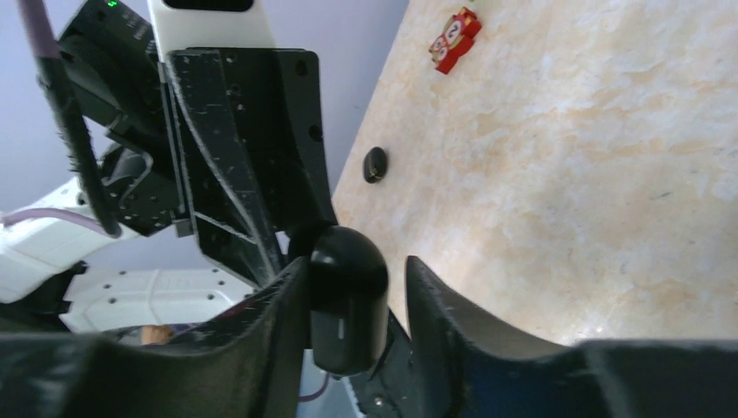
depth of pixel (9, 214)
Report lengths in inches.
12.7 inches.

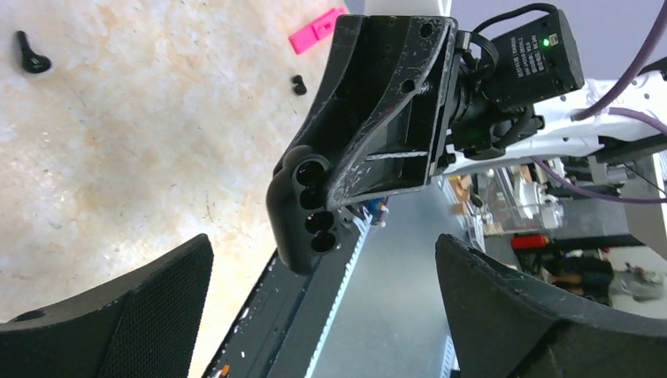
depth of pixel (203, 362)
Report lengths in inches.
13.5 inches.

